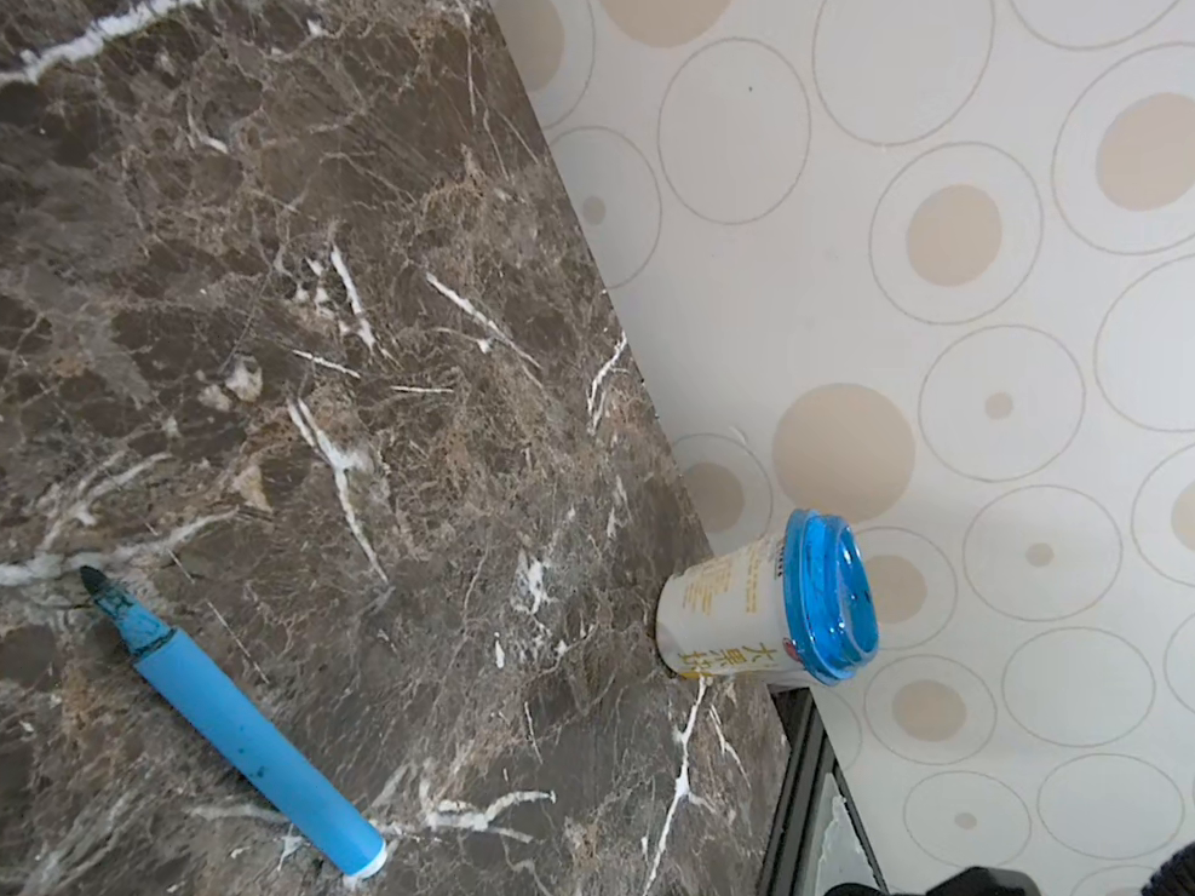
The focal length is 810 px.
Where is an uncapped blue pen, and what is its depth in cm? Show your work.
Location: (247, 734)
Opposite edges: (80, 571), (377, 868)
Size in the image = √((377 - 80)² + (868 - 571)²) = 420 px
Real size ≈ 12.0 cm
Depth = focal length · real size / size in the image = 810 · 12.0 / 420 = 23.1 cm
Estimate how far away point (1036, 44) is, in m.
0.468
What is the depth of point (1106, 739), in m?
0.645
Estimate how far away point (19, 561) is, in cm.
20.7
